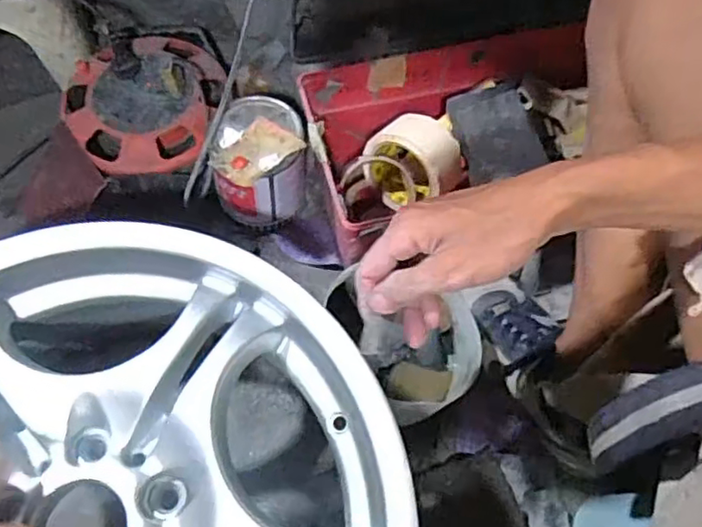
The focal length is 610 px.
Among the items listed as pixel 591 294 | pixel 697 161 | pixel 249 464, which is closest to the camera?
pixel 697 161

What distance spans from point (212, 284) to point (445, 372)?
28.4 centimetres

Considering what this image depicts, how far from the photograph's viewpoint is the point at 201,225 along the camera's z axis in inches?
27.77

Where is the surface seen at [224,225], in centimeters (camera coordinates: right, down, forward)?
(-14.7, -4.5, 70.6)

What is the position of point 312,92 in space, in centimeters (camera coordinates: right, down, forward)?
(-4.2, -18.5, 66.4)

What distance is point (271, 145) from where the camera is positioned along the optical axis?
63.3cm

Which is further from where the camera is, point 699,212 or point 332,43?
point 332,43

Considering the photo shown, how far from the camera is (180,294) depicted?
529 mm

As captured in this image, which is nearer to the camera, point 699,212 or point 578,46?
point 699,212

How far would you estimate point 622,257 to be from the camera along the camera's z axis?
1.700 feet

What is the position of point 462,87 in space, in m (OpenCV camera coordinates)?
(0.131, -0.208, 0.734)

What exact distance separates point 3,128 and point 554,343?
69.1 centimetres

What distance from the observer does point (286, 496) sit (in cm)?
61.4

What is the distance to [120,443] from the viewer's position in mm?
445

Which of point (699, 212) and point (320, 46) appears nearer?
point (699, 212)

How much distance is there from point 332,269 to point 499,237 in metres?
0.363

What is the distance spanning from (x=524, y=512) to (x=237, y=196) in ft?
1.438

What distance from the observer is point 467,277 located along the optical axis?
1.217ft

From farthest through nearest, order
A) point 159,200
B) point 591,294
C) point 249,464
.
point 159,200 → point 249,464 → point 591,294

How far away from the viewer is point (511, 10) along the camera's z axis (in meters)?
0.671

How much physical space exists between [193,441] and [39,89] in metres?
0.620

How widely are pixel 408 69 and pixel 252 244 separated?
26.6 cm

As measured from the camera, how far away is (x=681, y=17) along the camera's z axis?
1.377 ft
